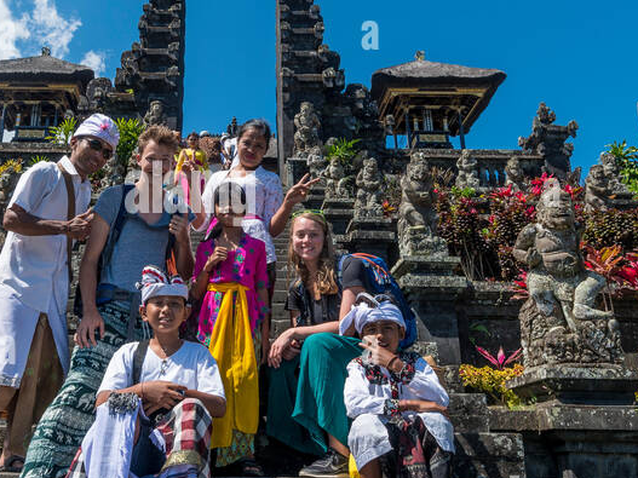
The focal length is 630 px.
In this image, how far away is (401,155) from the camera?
2532 cm

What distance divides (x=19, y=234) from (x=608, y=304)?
6401 millimetres

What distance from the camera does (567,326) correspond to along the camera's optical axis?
4.85 m

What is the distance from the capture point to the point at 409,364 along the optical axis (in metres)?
3.61

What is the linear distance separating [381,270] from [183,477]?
1.94 meters

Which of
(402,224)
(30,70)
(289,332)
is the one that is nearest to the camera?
(289,332)

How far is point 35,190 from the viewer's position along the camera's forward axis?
3373mm

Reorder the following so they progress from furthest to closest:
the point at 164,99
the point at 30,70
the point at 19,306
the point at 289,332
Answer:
the point at 30,70, the point at 164,99, the point at 289,332, the point at 19,306

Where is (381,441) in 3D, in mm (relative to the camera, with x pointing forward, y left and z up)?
(3207, -281, -993)

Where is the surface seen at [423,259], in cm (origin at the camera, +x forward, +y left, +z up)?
(683, -100, -21)

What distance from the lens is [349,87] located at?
85.4ft

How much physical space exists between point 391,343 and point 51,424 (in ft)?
6.18

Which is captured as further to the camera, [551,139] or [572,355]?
[551,139]

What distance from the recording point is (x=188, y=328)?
11.9ft

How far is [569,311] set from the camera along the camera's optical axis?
491cm

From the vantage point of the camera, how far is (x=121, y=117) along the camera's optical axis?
2169 centimetres

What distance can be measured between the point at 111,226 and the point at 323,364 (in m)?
1.49

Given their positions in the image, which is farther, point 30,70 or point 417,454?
point 30,70

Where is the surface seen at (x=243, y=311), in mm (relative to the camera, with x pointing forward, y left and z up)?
(3759, 468, -435)

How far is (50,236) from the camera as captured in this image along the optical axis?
11.3 ft

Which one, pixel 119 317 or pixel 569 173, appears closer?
pixel 119 317

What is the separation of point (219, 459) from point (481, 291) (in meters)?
4.58

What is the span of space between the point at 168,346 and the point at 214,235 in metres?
1.02
